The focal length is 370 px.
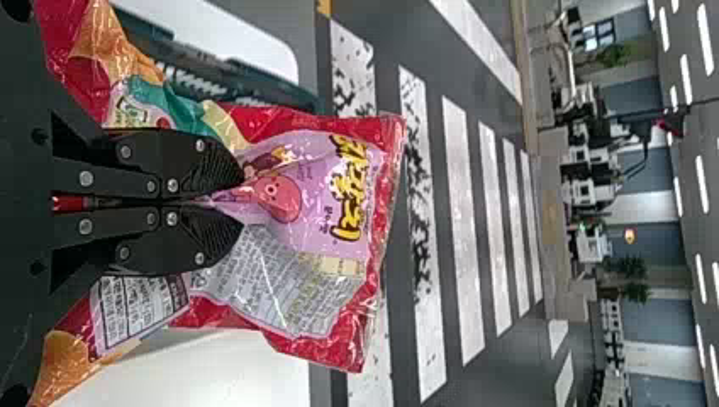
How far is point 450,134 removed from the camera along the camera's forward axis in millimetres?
3244

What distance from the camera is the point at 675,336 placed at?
1134.9 centimetres

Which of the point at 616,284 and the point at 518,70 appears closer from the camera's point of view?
the point at 518,70

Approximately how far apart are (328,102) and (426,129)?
1.158 m

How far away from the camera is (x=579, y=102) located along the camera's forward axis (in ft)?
25.768

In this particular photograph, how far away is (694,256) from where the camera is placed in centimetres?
1023.4

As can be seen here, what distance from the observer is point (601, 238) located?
8.094 m

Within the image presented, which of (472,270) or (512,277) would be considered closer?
(472,270)

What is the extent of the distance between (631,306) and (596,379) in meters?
3.437

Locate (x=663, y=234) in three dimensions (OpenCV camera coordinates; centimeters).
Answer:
(974.1, 106.2, 1165.9)

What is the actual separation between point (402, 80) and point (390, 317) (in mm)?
1617

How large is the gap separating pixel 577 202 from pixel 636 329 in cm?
710.6

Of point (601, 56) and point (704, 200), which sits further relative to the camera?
point (601, 56)

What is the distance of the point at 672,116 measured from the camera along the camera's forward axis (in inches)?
191.67

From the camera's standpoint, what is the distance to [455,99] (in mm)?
3442

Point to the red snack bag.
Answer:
(311,204)

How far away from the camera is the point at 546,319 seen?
5735 millimetres

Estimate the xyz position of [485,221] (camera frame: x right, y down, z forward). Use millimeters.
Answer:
(1297, 201, 3780)
